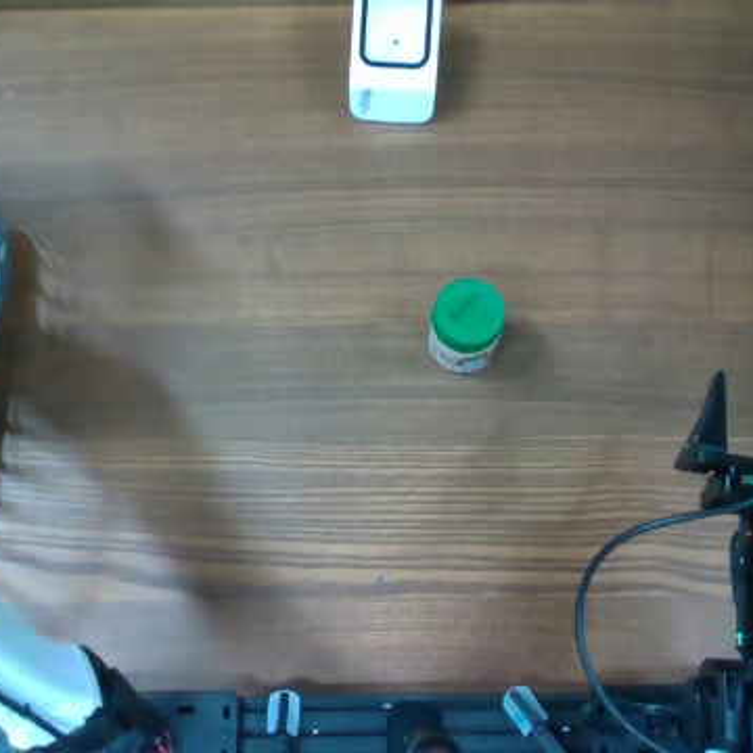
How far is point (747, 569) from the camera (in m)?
0.686
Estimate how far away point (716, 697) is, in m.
0.659
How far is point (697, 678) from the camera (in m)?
0.715
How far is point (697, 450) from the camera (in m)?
0.690
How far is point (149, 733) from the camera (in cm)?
73.5
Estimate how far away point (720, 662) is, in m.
0.711
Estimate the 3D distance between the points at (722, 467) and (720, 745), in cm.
19.0
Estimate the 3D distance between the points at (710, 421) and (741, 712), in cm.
20.2
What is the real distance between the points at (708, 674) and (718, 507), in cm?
12.6
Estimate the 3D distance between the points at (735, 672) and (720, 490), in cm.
12.5
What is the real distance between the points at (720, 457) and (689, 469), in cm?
3.6
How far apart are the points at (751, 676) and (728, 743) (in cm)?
4.7
